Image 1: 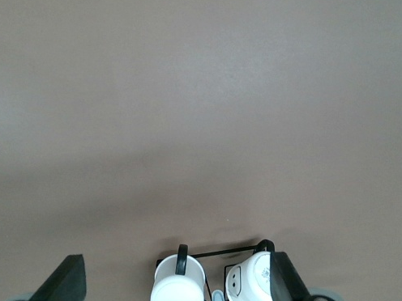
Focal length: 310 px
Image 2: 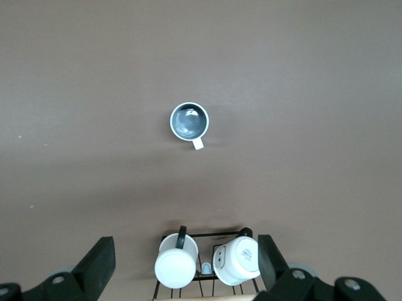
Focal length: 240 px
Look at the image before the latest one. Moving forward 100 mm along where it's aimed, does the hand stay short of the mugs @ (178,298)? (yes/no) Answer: yes
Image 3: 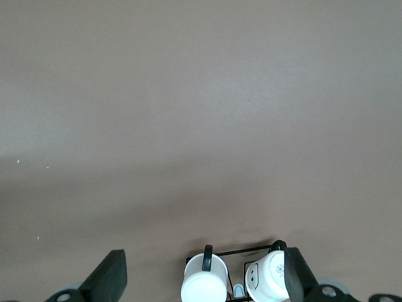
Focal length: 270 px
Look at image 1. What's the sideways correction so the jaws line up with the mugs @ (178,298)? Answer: left by 20 mm
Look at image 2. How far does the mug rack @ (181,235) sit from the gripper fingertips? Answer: 400 mm
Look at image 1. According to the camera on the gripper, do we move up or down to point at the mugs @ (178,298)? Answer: down
